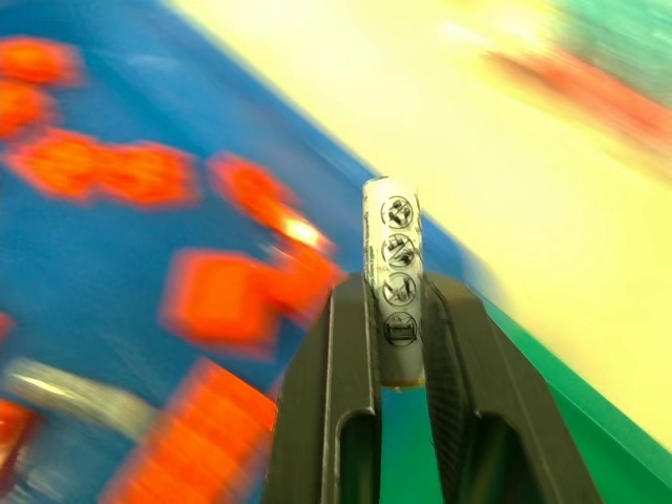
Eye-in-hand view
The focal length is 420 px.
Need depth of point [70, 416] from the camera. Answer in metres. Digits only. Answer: 0.143
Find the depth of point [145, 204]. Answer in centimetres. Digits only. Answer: 19.1
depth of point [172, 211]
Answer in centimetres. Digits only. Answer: 19.2
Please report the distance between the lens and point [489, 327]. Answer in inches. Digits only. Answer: 2.8
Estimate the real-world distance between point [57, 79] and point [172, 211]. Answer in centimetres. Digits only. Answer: 10.9
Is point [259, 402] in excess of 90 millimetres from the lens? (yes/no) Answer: Yes
